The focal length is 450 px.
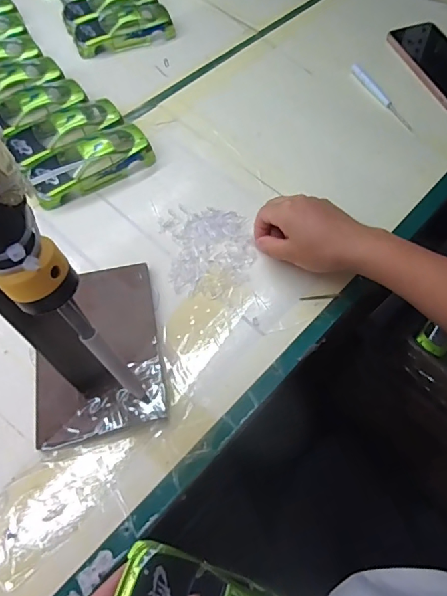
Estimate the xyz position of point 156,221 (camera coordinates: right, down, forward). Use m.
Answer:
(-0.067, -0.080, 0.463)

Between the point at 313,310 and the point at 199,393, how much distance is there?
0.13 meters

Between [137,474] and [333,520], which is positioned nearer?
[137,474]

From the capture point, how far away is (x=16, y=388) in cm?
38.4

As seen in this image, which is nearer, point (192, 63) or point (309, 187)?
point (309, 187)

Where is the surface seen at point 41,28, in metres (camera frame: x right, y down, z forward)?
(-0.238, -0.357, 0.600)

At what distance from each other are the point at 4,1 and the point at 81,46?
0.14m

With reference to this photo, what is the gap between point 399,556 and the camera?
25.42 inches

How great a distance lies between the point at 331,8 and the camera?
0.62 m

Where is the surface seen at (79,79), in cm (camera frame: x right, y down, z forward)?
(-17.6, -27.2, 56.3)

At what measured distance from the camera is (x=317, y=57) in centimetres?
57.3

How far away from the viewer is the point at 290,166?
0.50 metres

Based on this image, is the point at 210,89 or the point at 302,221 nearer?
the point at 302,221

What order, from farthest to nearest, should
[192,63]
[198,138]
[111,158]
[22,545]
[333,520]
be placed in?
[333,520] > [192,63] > [198,138] > [111,158] > [22,545]

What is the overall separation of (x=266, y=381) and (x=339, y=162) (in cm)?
27.7

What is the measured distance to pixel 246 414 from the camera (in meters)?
0.38

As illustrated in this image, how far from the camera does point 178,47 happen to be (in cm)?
59.1

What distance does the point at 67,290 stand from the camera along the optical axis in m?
0.20

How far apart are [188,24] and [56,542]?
2.034 ft

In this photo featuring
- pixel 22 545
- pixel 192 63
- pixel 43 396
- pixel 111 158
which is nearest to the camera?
pixel 22 545

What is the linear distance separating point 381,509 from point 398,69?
63.3 centimetres

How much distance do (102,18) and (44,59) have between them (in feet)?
0.34

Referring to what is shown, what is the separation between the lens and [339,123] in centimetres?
52.8
